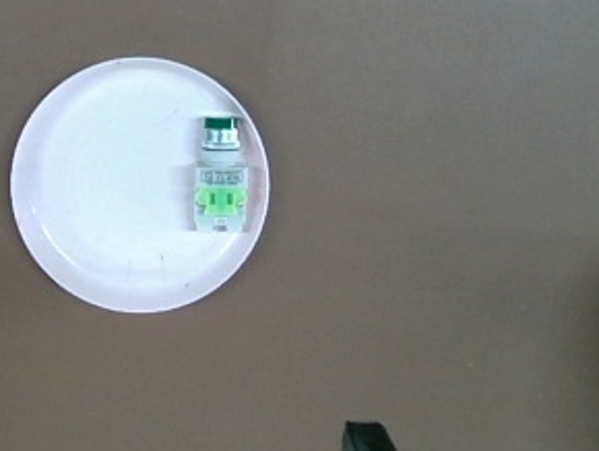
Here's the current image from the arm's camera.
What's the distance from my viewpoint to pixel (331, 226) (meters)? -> 0.607 m
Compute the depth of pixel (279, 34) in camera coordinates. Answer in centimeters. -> 57.1 cm
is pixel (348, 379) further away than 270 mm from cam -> yes
